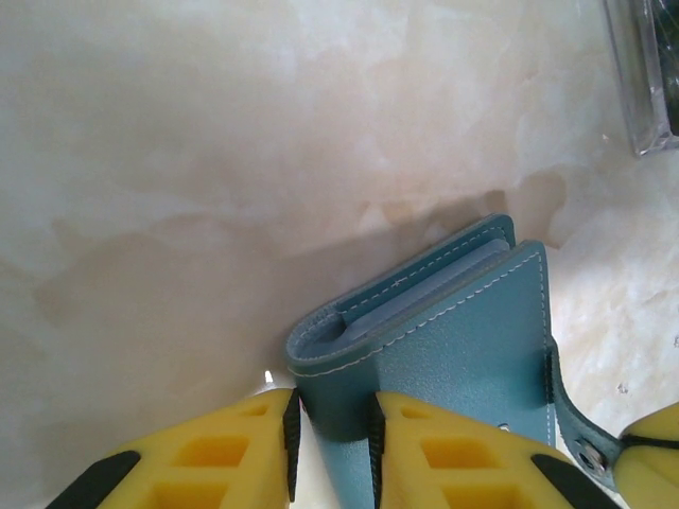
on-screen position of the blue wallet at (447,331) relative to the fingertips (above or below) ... above
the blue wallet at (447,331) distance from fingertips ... 31 mm
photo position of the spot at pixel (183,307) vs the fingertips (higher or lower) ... higher
